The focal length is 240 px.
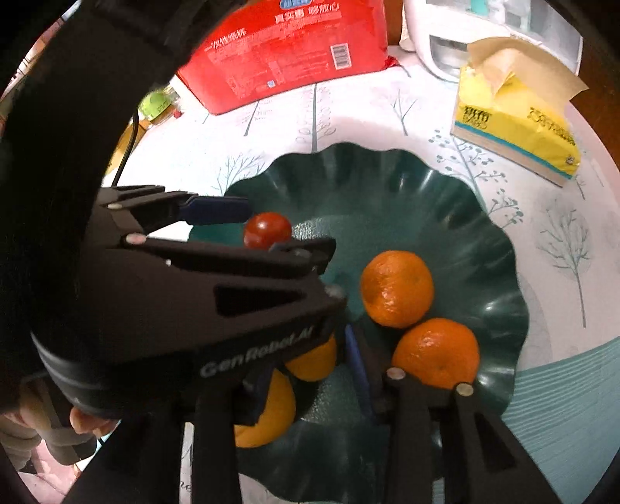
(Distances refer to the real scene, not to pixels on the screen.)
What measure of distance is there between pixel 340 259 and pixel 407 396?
0.101 metres

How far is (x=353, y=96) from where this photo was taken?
225 mm

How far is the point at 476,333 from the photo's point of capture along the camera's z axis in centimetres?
10.7

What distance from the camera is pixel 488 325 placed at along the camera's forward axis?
0.340 feet

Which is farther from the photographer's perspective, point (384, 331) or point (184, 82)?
point (184, 82)

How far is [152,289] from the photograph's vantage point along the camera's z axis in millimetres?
41

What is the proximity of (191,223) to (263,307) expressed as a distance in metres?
0.095

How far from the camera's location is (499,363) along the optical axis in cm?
9.1

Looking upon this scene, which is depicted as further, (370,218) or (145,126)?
(145,126)

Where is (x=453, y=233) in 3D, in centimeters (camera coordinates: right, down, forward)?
(9.0, -2.1, 13.0)

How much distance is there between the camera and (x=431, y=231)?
0.455 ft

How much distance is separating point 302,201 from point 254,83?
0.218 meters

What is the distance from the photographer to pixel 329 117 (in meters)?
0.219

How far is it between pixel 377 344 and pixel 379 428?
0.053m

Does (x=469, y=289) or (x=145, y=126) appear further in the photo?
(x=145, y=126)

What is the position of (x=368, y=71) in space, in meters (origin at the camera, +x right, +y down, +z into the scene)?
(0.079, -0.269, 0.237)

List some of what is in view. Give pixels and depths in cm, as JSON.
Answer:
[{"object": "red tomato", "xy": [267, 230], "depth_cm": 14.5}, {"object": "small orange", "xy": [314, 360], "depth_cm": 11.0}, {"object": "dark green scalloped bowl", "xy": [387, 186], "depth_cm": 15.3}]

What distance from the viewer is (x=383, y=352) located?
126mm
